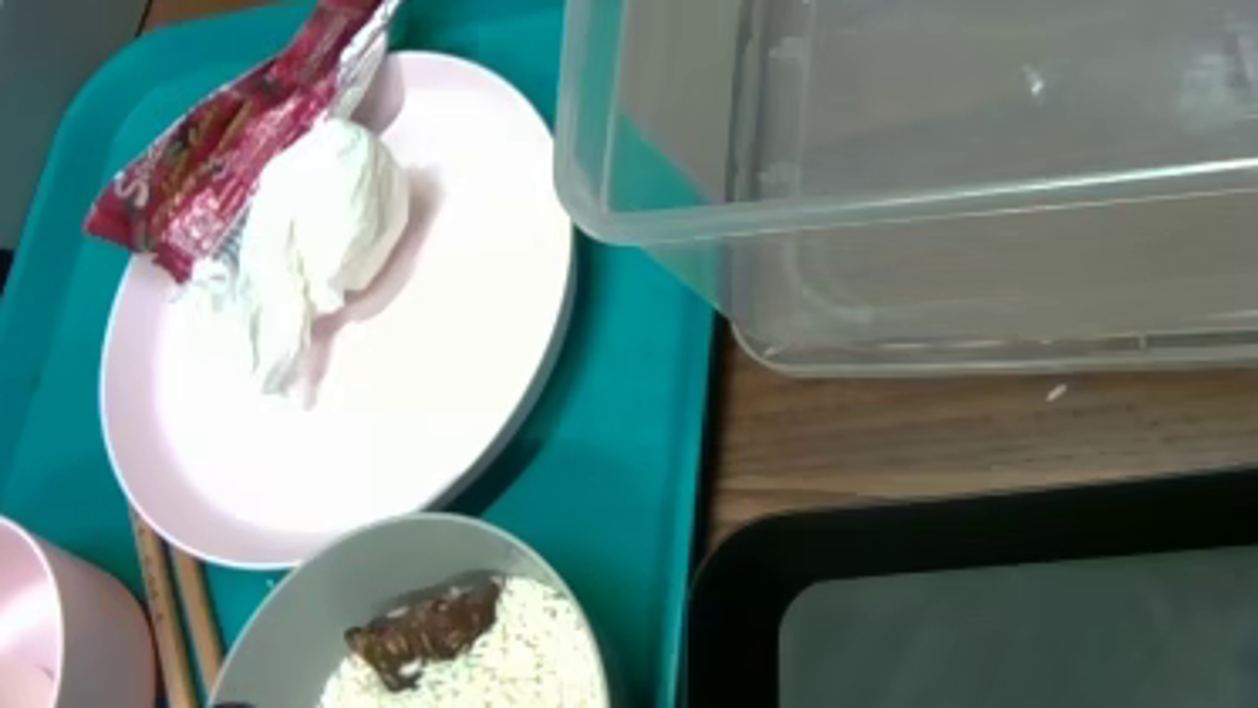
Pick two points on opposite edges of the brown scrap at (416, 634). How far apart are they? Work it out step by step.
Actual span ≈ 4.2 cm
Edges: (368, 665), (500, 583)
Apparent span = √((500 - 368)² + (665 - 583)²) = 155 px
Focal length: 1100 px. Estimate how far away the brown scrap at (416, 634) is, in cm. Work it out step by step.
Depth = focal length · actual span / apparent span = 1100 · 4.2 / 155 = 29.8 cm
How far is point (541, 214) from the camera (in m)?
0.355
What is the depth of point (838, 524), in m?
0.270
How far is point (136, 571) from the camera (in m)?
0.374
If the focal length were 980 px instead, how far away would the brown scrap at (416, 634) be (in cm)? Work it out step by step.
Depth = focal length · actual span / apparent span = 980 · 4.2 / 155 = 26.6 cm
